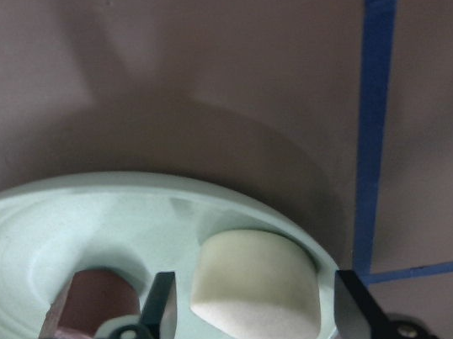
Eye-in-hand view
how far is the cream-white bun seen at column 255, row 284 away from the gripper tips

I estimate 0.5 inches.

